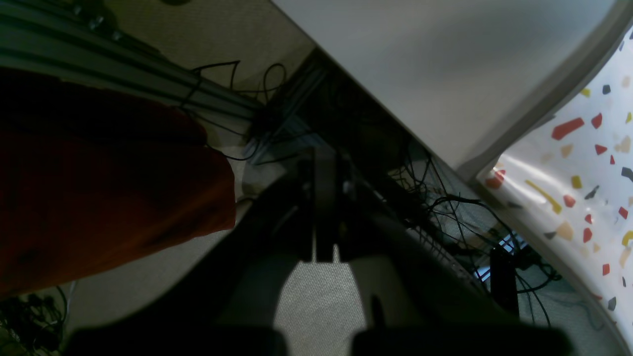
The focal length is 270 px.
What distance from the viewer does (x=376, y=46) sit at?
0.202 metres

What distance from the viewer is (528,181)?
0.580 ft

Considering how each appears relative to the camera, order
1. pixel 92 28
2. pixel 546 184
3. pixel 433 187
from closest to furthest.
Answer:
pixel 546 184 → pixel 92 28 → pixel 433 187

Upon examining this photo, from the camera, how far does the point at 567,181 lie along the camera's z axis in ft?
0.589

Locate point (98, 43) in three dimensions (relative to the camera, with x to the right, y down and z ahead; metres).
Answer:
(-0.247, -0.153, 0.294)

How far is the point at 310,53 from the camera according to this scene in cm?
93.8

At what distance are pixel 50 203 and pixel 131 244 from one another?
0.131 meters

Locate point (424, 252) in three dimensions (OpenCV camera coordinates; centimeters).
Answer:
(2.6, 1.8, 6.7)

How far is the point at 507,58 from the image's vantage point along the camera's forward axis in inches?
7.32

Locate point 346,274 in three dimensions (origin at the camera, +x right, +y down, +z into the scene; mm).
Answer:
(95, 351, 1009)

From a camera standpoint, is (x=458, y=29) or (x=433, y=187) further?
(x=433, y=187)

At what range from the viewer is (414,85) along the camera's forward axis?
0.199 m

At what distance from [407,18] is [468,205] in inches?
31.88

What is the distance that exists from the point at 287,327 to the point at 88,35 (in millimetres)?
1088

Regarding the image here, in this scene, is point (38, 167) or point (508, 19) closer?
point (508, 19)

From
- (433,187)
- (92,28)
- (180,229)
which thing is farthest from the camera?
(433,187)

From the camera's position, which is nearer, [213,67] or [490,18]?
[490,18]

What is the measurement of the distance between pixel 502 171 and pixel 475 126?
3.8 cm

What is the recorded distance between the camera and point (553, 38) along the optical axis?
0.180 meters

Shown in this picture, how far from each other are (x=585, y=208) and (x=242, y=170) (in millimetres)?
962

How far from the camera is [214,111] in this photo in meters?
0.562

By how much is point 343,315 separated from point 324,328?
10.0cm

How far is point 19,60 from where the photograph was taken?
0.845 feet
